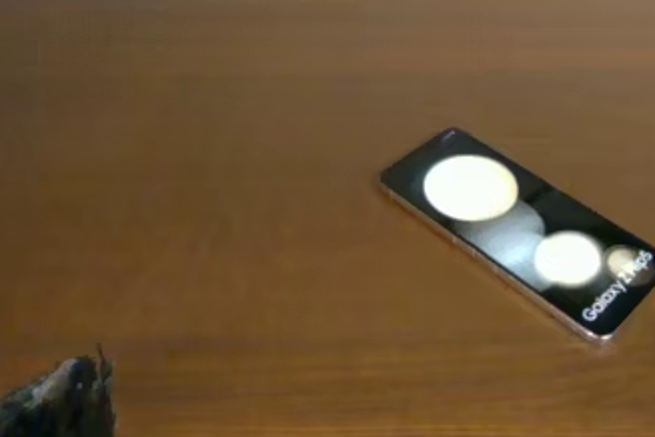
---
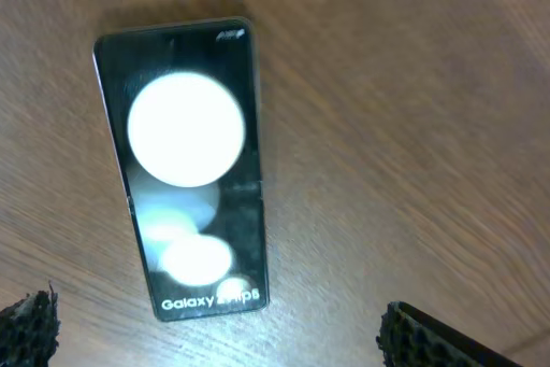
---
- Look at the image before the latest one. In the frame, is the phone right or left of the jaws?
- Right
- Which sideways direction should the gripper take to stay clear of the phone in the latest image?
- Right
